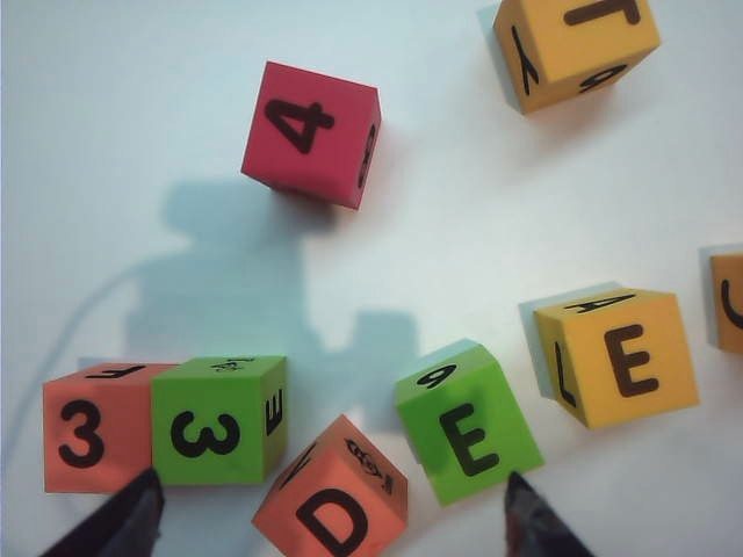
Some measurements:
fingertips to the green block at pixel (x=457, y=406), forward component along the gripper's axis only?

11.4 cm.

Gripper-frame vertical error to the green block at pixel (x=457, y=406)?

8.4 cm down.

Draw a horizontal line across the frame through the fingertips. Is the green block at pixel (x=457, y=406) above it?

Yes.

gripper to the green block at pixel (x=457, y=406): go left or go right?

Right.

